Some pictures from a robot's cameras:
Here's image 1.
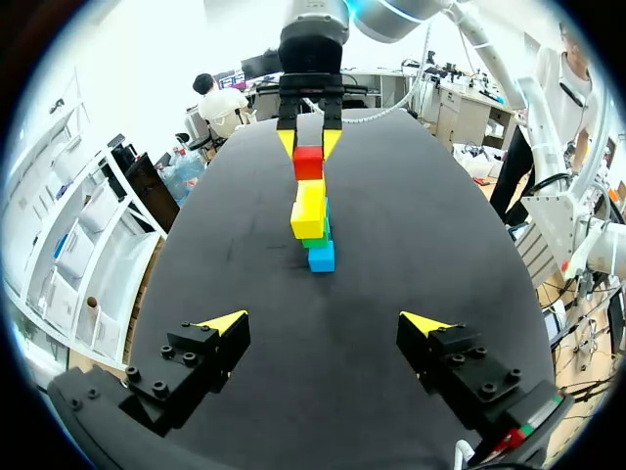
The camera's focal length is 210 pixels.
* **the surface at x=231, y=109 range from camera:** 153.9 centimeters
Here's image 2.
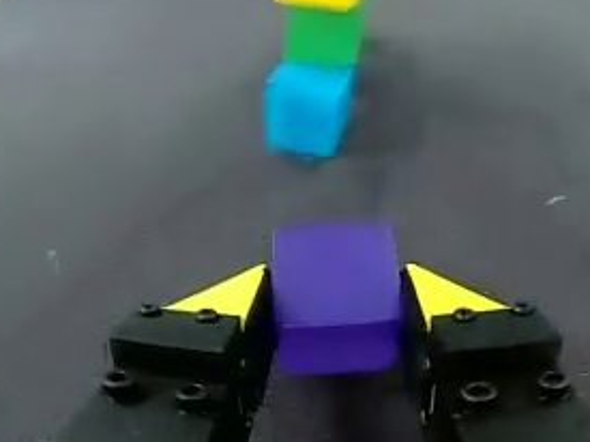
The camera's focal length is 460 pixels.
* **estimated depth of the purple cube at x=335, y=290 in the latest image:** 10.0 centimeters
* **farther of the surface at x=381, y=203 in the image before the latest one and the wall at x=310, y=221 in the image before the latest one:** The surface at x=381, y=203 in the image before the latest one
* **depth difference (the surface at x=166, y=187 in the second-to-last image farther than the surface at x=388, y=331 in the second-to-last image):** 130.4 centimeters
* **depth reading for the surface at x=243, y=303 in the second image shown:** 9.4 centimeters
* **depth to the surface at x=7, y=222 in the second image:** 16.5 centimeters
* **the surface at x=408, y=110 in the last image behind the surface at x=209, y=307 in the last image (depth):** 12.1 centimeters
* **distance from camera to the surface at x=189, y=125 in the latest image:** 20.5 centimeters
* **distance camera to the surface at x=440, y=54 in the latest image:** 24.9 centimeters
